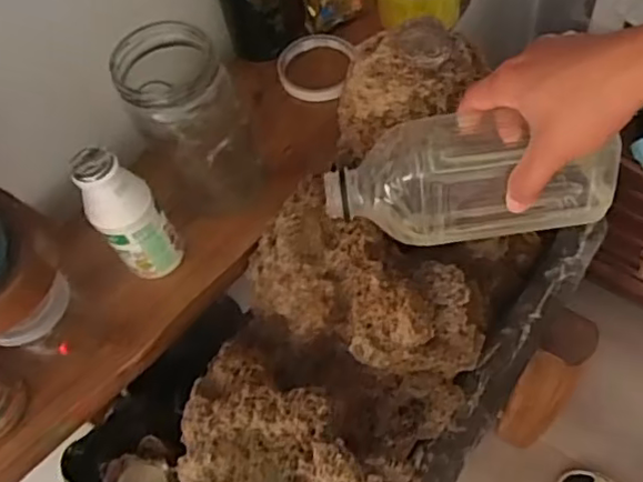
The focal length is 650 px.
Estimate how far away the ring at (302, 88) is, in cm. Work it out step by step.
Edge pixels: (276, 62), (351, 62)
Real span ≈ 8.1 cm
Span in pixels = 351 - 276 = 75 px
Distance from the camera = focal length * real span / span in pixels = 650 * 8.1 / 75 = 70.2 cm
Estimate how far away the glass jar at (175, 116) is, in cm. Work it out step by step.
Edge pixels: (142, 25), (238, 205)
Real span ≈ 17.7 cm
Span in pixels = sqrt((238 - 142)^2 + (205 - 25)^2) = 204 px
Distance from the camera = focal length * real span / span in pixels = 650 * 17.7 / 204 = 56.4 cm
